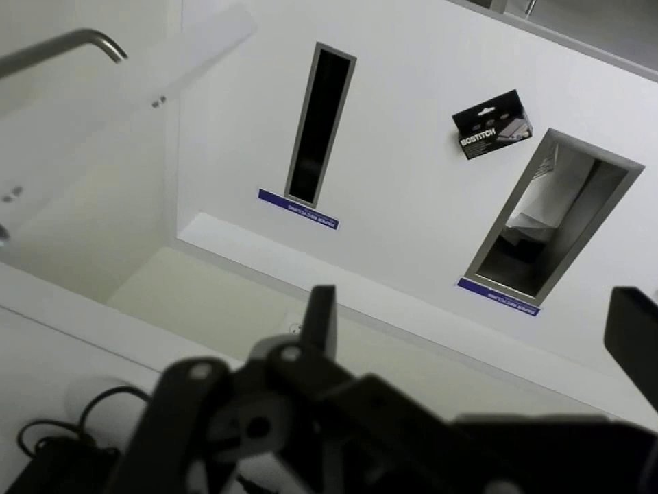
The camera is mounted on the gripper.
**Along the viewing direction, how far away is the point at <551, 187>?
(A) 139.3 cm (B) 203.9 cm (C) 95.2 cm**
C

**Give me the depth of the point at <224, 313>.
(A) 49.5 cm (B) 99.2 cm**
B

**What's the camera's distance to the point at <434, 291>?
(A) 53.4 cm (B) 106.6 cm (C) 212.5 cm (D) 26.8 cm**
B

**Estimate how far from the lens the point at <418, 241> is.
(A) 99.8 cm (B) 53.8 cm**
A

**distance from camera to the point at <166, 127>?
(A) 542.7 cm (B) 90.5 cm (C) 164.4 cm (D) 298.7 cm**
B

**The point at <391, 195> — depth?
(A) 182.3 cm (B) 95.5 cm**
B

